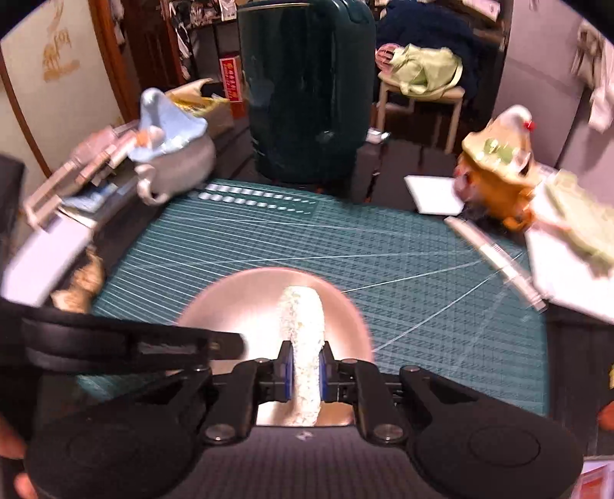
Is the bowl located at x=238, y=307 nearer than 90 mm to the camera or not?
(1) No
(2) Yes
1

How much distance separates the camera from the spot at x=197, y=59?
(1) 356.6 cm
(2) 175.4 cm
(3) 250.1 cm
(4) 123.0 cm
2

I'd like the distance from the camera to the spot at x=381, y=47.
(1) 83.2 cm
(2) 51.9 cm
1

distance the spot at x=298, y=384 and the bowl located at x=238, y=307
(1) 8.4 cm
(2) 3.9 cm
1

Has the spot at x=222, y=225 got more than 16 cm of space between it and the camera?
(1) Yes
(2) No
1

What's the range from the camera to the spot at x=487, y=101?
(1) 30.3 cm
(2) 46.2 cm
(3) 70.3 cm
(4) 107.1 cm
4

